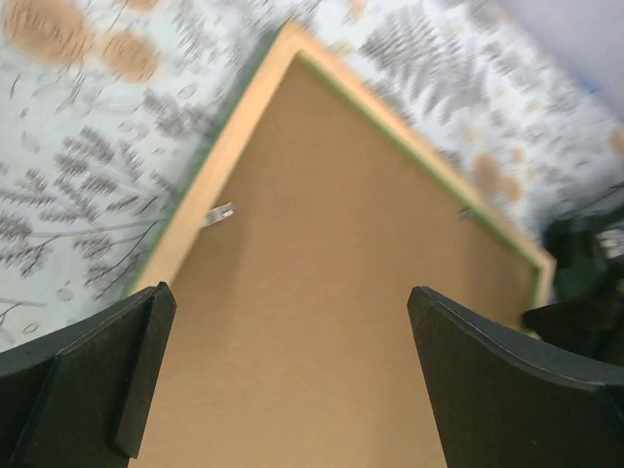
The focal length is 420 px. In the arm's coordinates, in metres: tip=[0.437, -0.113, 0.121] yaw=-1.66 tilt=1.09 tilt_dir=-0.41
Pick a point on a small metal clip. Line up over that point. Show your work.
Small metal clip: at (219, 214)
Spot straight below the gripper: (197, 290)
Offset right in the image ~ 0.012 m
Offset up in the image ~ 0.044 m
Image right, in the arm's axes = (cos(yaw), sin(yaw)) = (cos(-1.66), sin(-1.66)) = (-0.089, -0.996)
Image up, in the arm's axes = (-sin(yaw), cos(yaw)) = (0.996, -0.089)
Move = offset right * image right + offset up * image up = 0.012 * (-0.089, -0.996) + 0.044 * (0.996, -0.089) = (0.043, -0.016) m
Target = tip + move = (0.437, -0.113) + (0.043, -0.016) = (0.480, -0.129) m
Length of the move = sqrt(0.043**2 + (-0.016)**2) = 0.046 m
Lined up before the move (within 0.02 m)? 0.046 >= 0.02, so no
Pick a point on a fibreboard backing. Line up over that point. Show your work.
Fibreboard backing: at (292, 387)
Spot straight below the gripper: (197, 290)
Offset right in the image ~ 0.061 m
Offset up in the image ~ -0.058 m
Image right, in the arm's axes = (cos(yaw), sin(yaw)) = (cos(-1.66), sin(-1.66)) = (-0.089, -0.996)
Image up, in the arm's axes = (-sin(yaw), cos(yaw)) = (0.996, -0.089)
Move = offset right * image right + offset up * image up = 0.061 * (-0.089, -0.996) + (-0.058) * (0.996, -0.089) = (-0.063, -0.056) m
Target = tip + move = (0.437, -0.113) + (-0.063, -0.056) = (0.374, -0.169) m
Length of the move = sqrt((-0.063)**2 + (-0.056)**2) = 0.084 m
Lined up before the move (within 0.02 m)? 0.084 >= 0.02, so no
